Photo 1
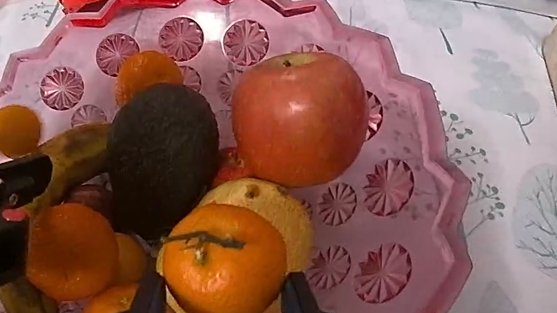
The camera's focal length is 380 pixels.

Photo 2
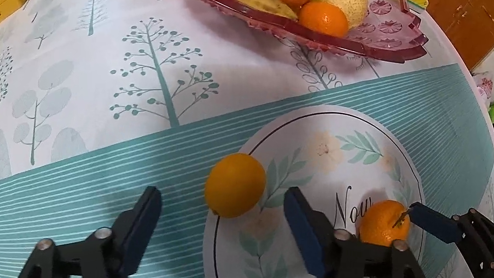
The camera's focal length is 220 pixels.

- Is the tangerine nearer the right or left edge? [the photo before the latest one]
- left
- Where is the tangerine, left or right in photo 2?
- right
